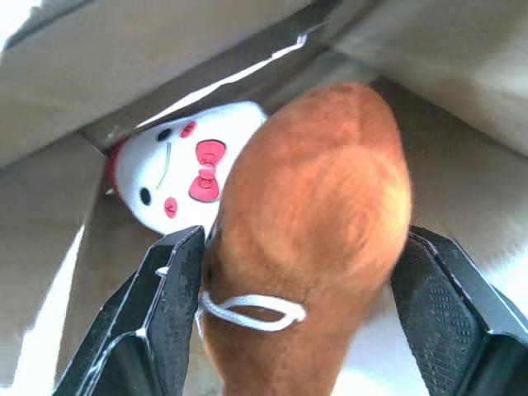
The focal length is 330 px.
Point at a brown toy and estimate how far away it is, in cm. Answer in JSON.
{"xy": [314, 248], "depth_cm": 7.0}
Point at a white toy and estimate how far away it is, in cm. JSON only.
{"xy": [186, 169], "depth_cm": 14.3}
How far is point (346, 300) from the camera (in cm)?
7.4
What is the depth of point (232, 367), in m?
0.086
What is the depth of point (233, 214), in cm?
8.2
